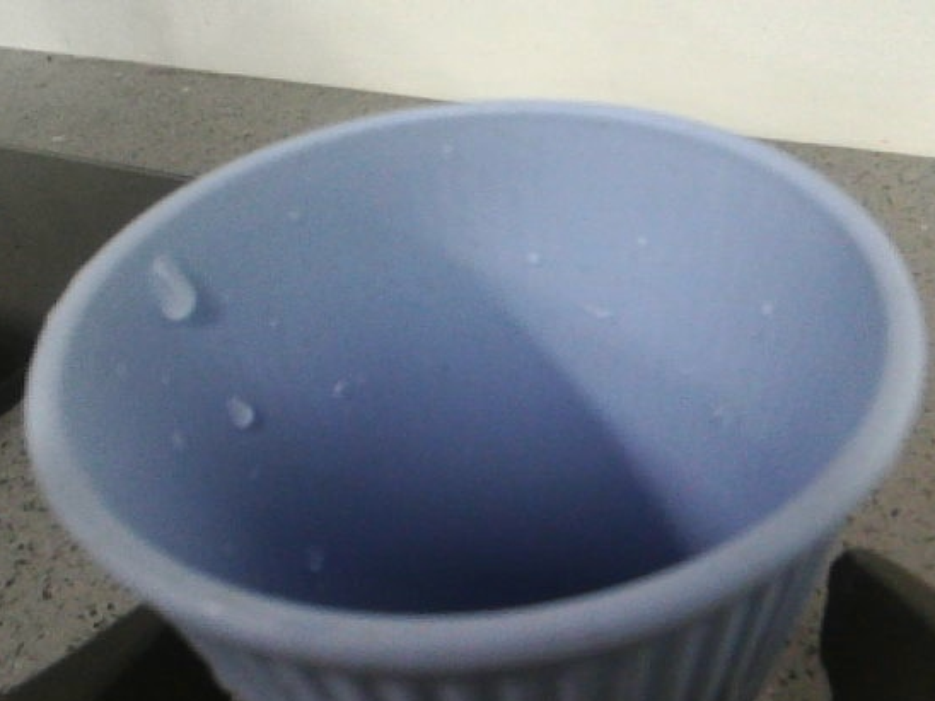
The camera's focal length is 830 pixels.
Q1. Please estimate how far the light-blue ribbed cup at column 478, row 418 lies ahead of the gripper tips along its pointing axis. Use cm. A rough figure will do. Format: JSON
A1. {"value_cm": 2}

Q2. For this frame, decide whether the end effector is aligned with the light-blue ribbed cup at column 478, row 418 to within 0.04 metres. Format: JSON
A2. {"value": true}

